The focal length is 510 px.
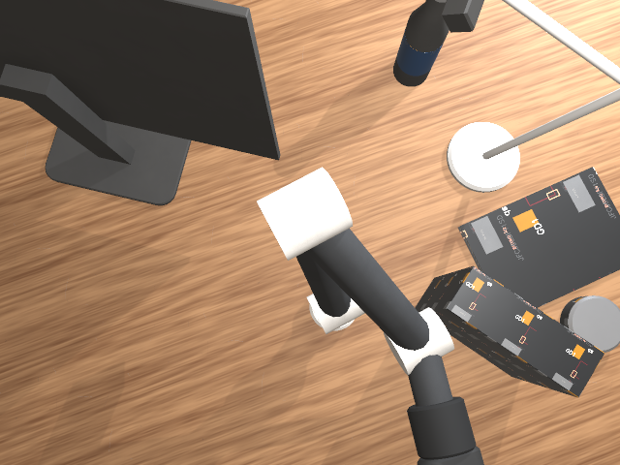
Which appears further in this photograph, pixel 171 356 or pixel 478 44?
pixel 478 44

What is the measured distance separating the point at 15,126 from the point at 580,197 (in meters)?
0.931

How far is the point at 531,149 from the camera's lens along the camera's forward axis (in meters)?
0.846

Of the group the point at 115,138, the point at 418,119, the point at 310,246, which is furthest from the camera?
the point at 418,119

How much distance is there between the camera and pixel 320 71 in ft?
2.857

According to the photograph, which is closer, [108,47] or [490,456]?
[108,47]

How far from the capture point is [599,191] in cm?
82.1

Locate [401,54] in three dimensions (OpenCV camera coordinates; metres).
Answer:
(0.142, -0.275, 0.797)

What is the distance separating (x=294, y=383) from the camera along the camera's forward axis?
79.1cm

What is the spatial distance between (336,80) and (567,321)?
526mm

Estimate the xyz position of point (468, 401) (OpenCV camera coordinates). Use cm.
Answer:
(24.1, 25.8, 78.5)

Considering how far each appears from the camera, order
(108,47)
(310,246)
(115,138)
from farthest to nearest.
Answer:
(115,138) > (108,47) > (310,246)

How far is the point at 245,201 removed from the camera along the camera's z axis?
0.836 meters

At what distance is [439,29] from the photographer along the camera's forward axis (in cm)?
70.9

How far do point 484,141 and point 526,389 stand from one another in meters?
0.392

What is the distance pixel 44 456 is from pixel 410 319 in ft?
2.006

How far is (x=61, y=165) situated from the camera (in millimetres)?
838

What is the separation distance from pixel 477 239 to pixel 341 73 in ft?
1.166

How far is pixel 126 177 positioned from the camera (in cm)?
83.4

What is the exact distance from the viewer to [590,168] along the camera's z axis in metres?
0.827

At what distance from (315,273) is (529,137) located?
39.2 centimetres

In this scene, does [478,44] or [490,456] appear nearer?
[490,456]

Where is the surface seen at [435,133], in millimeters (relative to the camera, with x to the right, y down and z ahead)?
(208, -164, 852)
